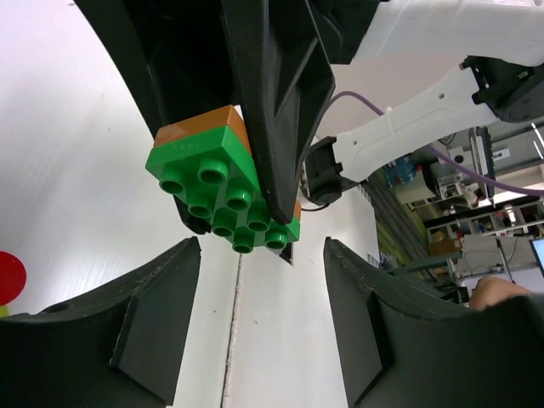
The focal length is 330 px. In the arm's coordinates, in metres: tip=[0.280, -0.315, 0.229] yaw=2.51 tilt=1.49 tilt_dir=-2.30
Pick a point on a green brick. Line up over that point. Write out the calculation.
Green brick: pixel (206, 167)
Going straight down, the gripper lands at: (260, 245)
Offset right in the image ≈ -0.053 m
Offset up in the image ≈ 0.000 m
Image right, in the arm's axes = (cos(yaw), sin(yaw)) = (cos(2.51), sin(2.51)) = (-0.807, 0.590)
Image up, in the arm's axes = (-sin(yaw), cos(yaw)) = (-0.590, -0.807)
Move = offset right × image right + offset up × image up = -0.053 × (-0.807, 0.590) + 0.000 × (-0.590, -0.807) = (0.043, -0.031) m
New position = tip + move = (0.280, -0.315) + (0.043, -0.031) = (0.323, -0.346) m
Distance to move = √(0.043² + (-0.031)²) = 0.053 m
Already lined up (within 0.02 m)? 0.053 ≥ 0.02, so no
